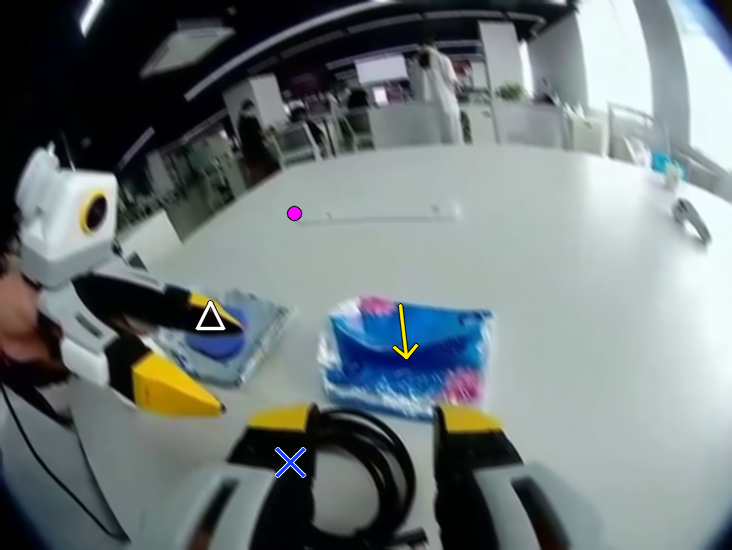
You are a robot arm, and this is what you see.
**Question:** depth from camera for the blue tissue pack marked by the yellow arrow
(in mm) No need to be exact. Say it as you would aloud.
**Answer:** Two hundred one millimetres.

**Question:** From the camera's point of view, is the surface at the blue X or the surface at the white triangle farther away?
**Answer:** The surface at the white triangle.

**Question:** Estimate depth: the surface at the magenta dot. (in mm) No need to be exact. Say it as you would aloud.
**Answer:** Five hundred seventy-three millimetres.

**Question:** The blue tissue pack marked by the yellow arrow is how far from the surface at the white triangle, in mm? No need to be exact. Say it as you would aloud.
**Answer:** One hundred fifty-four millimetres.

